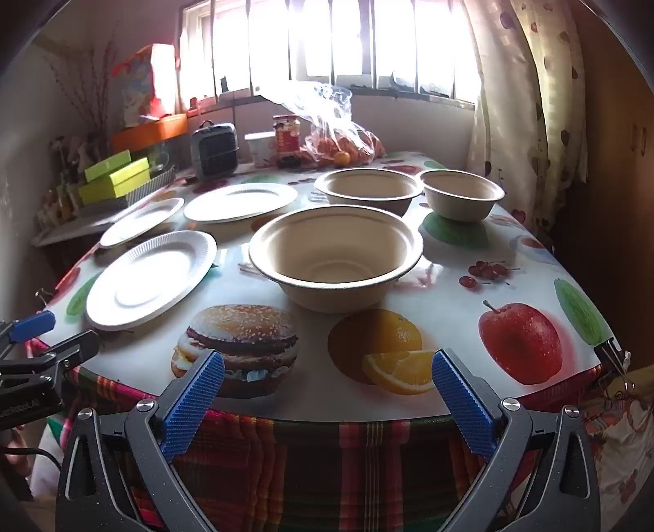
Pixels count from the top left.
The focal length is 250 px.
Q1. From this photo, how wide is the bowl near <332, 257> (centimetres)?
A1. 11.4 centimetres.

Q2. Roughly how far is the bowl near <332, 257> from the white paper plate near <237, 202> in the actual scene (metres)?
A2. 0.230 metres.

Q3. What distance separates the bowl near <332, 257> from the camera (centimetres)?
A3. 24.1 centimetres.

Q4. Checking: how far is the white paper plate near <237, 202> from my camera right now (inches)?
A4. 15.0 inches.

